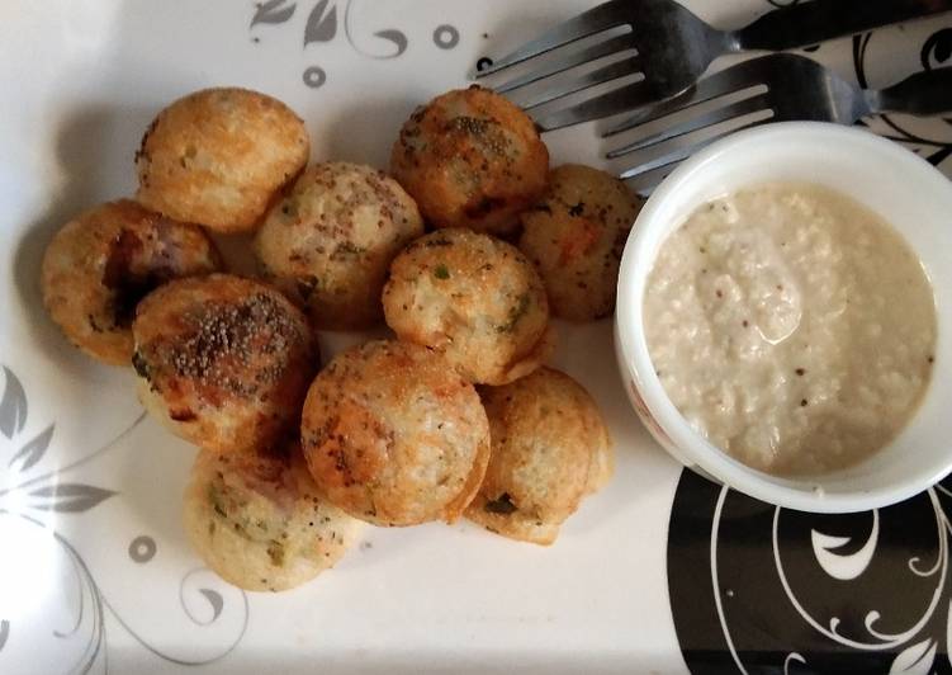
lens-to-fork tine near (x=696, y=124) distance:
0.336 m
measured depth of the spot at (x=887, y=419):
0.307 m
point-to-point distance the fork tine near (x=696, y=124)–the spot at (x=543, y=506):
0.096 m
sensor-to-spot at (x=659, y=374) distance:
0.303 m
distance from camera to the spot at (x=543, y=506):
0.311 m
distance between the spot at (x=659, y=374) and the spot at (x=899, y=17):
0.111 m
